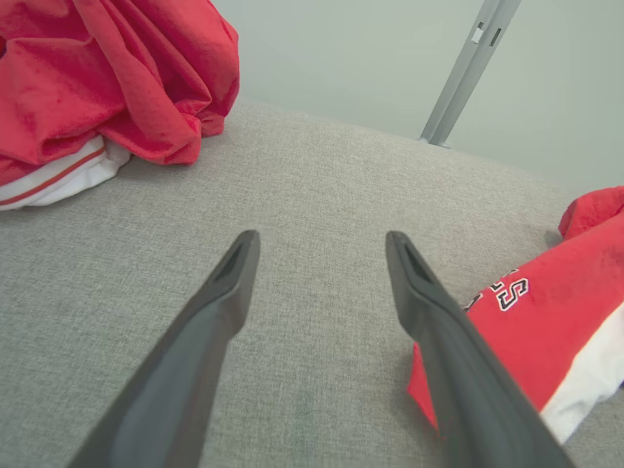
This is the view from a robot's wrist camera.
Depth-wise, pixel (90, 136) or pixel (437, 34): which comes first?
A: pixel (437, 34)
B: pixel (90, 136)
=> B: pixel (90, 136)
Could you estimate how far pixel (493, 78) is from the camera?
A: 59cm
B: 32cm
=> A: 59cm
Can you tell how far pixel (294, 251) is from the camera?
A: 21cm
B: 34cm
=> A: 21cm
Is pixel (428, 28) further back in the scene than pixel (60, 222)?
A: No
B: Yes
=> B: Yes
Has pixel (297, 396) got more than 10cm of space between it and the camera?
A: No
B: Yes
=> B: Yes
